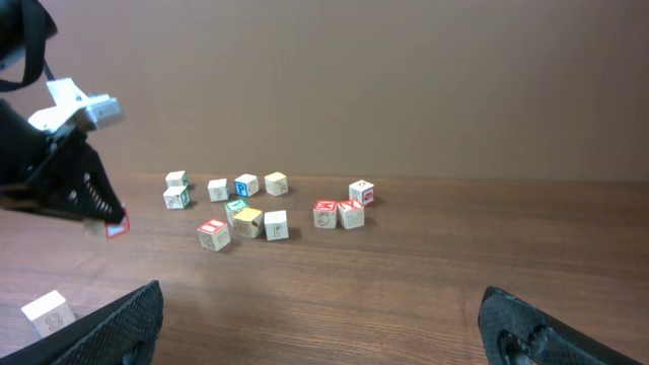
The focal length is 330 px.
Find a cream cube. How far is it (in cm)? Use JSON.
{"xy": [48, 312], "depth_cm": 32.2}
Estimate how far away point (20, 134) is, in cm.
25.6
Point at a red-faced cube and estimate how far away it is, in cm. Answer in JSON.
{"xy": [213, 229], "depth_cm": 44.0}
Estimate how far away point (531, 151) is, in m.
0.559
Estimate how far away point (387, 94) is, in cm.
56.6
